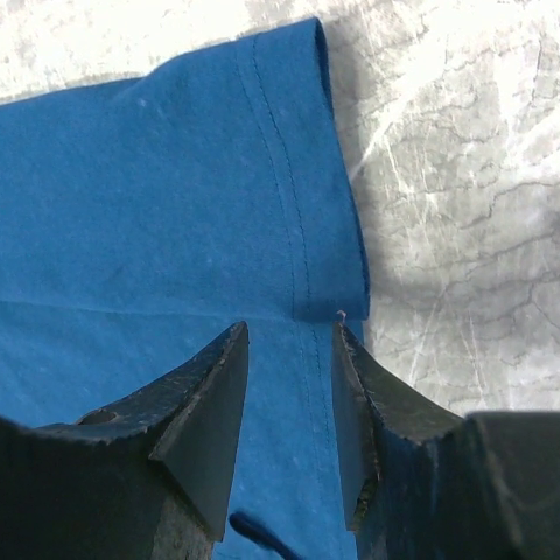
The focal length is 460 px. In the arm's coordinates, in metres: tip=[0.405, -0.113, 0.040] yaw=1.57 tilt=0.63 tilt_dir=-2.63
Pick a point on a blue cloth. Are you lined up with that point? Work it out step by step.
Blue cloth: pixel (106, 222)
Going straight down, the gripper lands at: (309, 311)
Error right in the image ≈ -0.087 m
Error up in the image ≈ 0.027 m
Image right, in the arm's axes = (cos(yaw), sin(yaw)) = (cos(1.57), sin(1.57)) = (0.001, 1.000)
Image up, in the arm's axes = (-sin(yaw), cos(yaw)) = (-1.000, 0.001)
Move = error right * image right + error up * image up = -0.087 * (0.001, 1.000) + 0.027 * (-1.000, 0.001) = (-0.027, -0.087) m
New position = tip + move = (0.405, -0.113) + (-0.027, -0.087) = (0.378, -0.200) m
Distance to move = sqrt((-0.027)^2 + (-0.087)^2) = 0.091 m
Lined up (within 0.02 m)? 0.091 >= 0.02, so no
